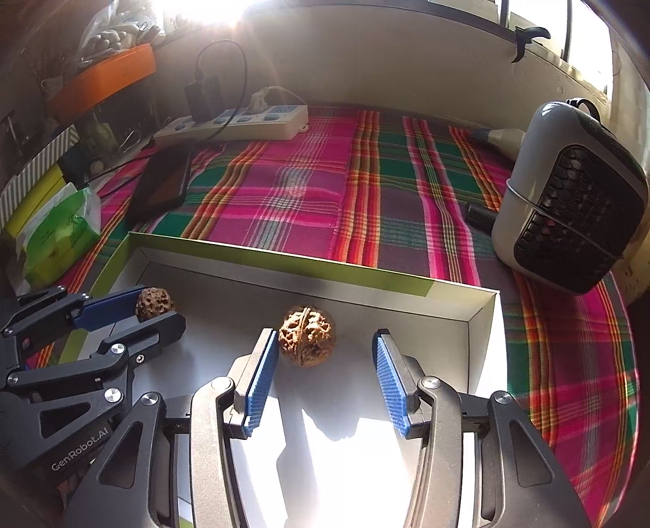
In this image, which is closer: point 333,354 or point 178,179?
point 333,354
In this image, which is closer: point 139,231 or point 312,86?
point 139,231
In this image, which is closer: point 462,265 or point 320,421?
point 320,421
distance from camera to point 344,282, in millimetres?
130 mm
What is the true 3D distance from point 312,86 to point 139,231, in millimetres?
359 mm
